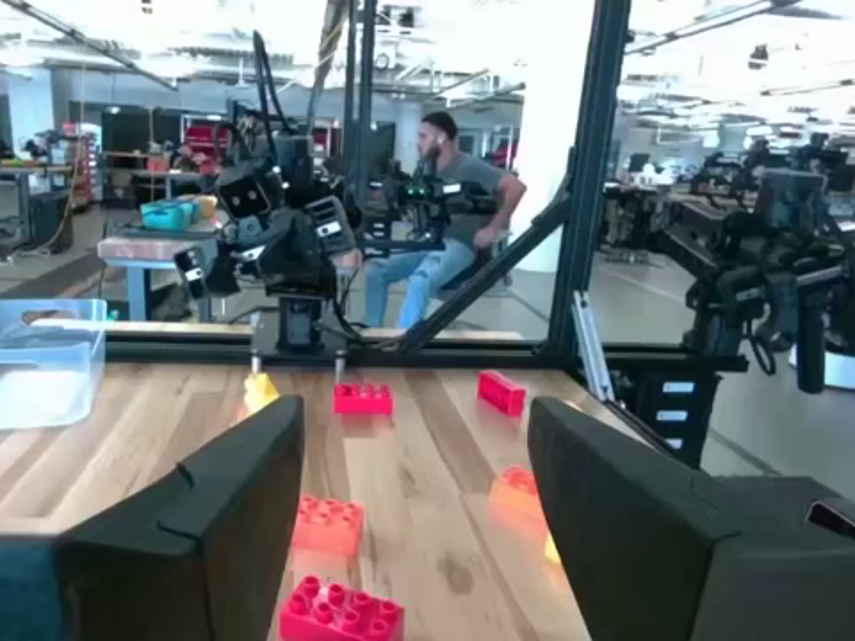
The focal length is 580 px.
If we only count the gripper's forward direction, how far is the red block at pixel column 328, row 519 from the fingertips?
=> Approx. 23.6 cm.
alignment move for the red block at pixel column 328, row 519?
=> 4.3 cm left, 20.9 cm down.
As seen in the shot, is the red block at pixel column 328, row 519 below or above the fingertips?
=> Below.
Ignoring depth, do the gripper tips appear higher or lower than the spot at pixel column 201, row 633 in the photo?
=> Higher.
